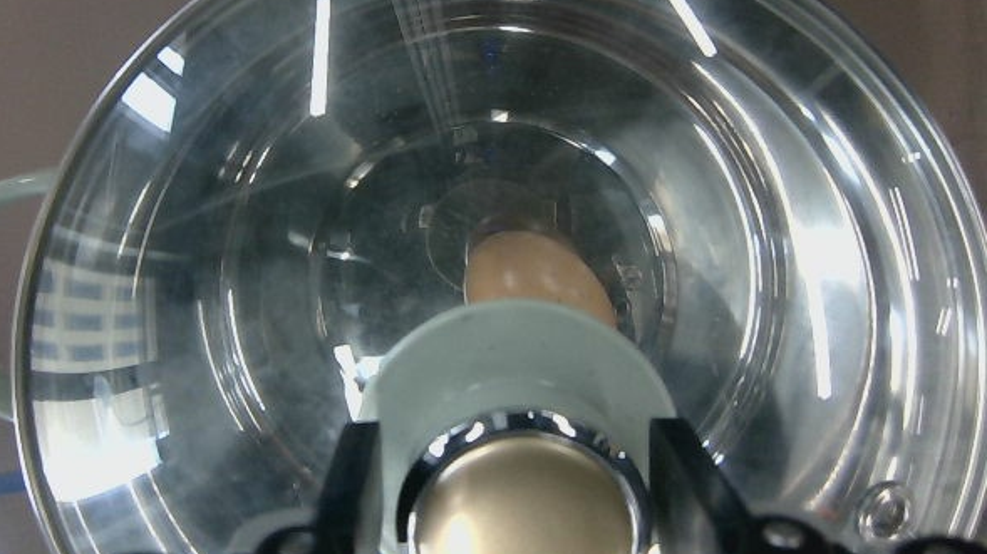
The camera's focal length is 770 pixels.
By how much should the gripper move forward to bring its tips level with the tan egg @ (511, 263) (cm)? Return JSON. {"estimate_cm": 11}
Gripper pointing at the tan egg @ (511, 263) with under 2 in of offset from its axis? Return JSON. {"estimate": true}
